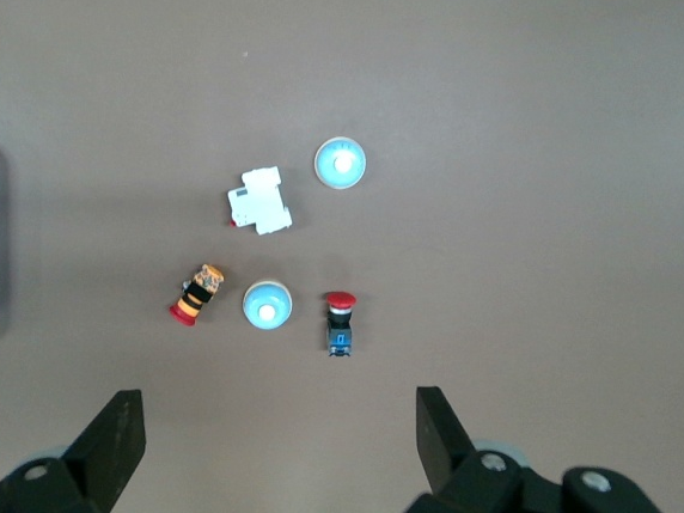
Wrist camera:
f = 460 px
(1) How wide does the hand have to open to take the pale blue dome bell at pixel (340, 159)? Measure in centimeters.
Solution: 6.2 centimeters
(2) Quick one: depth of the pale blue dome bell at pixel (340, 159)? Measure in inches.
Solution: 21.9 inches
